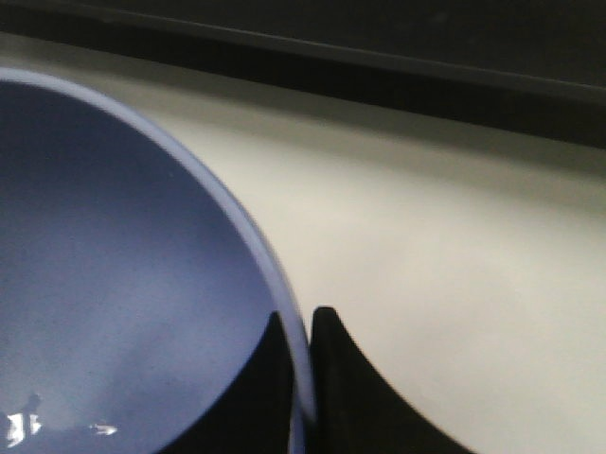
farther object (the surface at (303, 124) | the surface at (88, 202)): surface at (303, 124)
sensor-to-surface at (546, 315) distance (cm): 30.9
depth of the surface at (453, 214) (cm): 30.6
